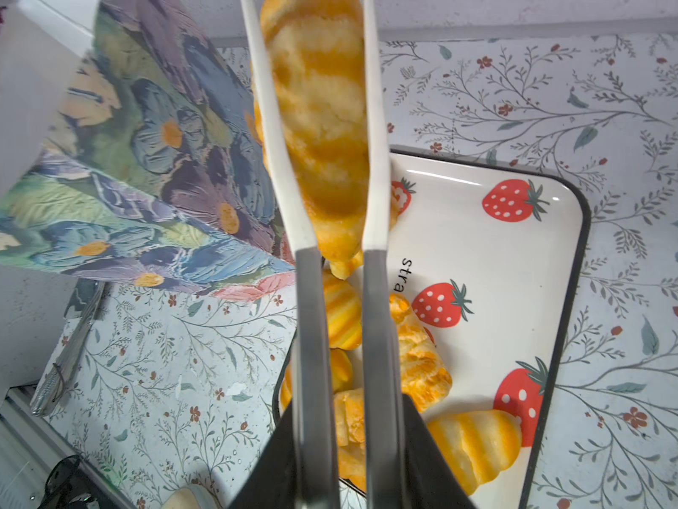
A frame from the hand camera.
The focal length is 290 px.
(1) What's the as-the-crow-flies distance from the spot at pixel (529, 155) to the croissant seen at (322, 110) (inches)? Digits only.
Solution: 12.3
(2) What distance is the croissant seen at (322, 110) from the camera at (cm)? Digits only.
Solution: 11.0
